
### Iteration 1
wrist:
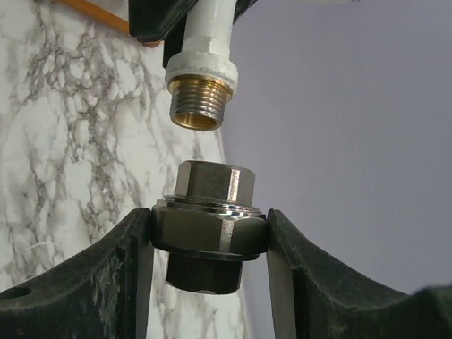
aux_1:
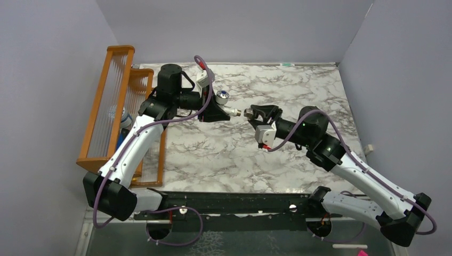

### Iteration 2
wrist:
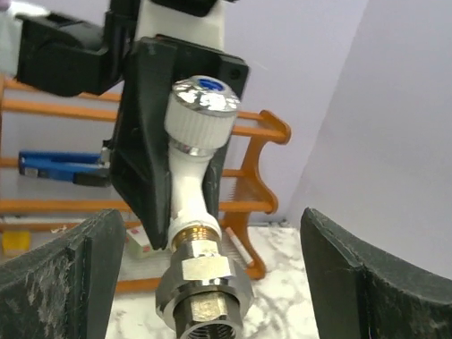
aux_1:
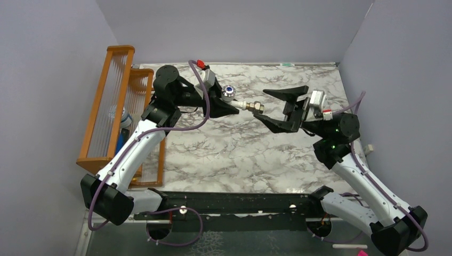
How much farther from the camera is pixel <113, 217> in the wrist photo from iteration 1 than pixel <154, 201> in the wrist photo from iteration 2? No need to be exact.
12 inches
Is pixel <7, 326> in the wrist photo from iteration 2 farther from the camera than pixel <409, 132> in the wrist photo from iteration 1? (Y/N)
N
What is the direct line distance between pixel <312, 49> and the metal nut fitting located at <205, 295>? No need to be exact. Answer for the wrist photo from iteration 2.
Approx. 32 inches
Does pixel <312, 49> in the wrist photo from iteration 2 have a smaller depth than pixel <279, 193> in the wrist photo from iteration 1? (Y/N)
N
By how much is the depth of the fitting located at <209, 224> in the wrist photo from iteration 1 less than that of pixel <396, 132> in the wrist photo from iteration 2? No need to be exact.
26 inches
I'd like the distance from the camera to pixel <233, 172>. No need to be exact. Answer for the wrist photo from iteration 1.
Approx. 5 inches
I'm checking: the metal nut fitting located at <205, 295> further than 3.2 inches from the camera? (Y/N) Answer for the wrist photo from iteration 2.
Y
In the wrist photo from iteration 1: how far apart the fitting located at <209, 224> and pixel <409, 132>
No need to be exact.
Approx. 23 inches
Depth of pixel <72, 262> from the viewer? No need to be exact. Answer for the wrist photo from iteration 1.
Approx. 4 inches
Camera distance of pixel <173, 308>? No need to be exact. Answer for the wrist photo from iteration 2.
Approx. 6 inches
